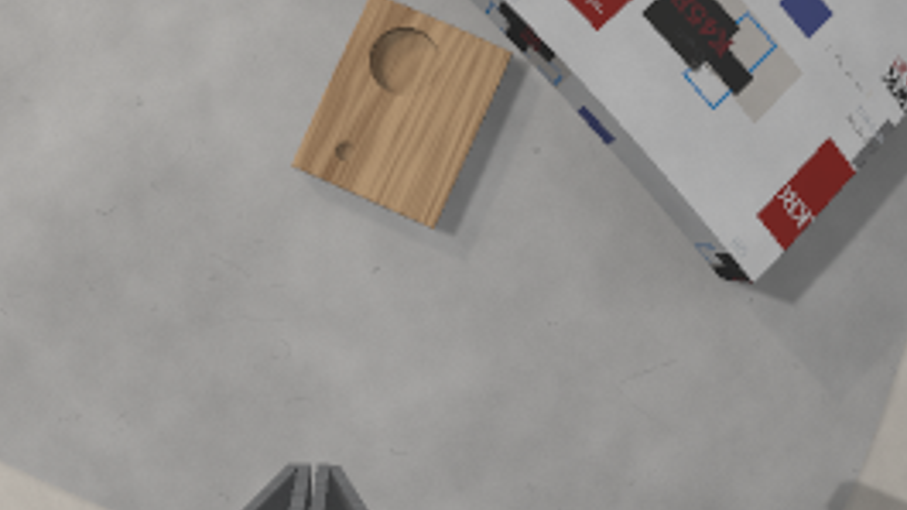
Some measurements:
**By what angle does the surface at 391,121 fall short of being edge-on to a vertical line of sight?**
Approximately 90 degrees.

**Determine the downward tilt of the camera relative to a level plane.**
Approximately 86 degrees.

